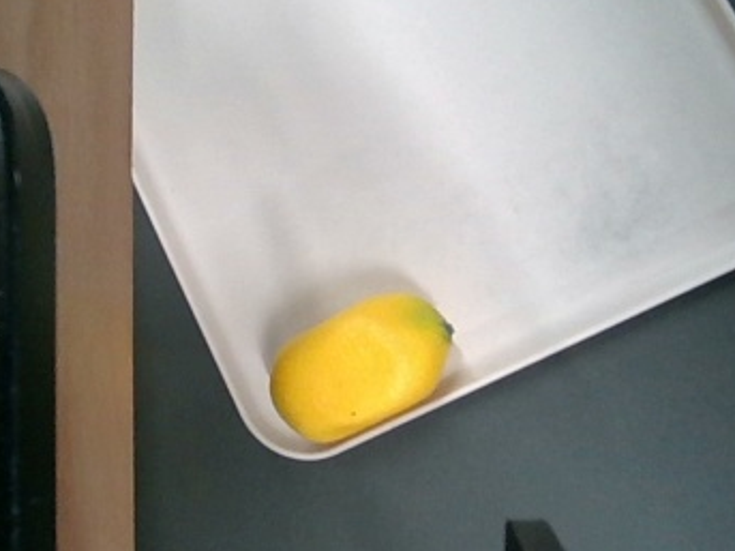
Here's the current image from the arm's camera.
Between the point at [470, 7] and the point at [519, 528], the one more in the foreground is the point at [519, 528].
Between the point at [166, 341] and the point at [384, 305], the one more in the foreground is the point at [384, 305].
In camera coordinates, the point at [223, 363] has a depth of 15.6 inches.
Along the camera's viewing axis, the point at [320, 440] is 14.1 inches out.
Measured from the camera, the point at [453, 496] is 15.1 inches away.
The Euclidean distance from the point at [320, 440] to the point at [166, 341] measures 4.1 inches.
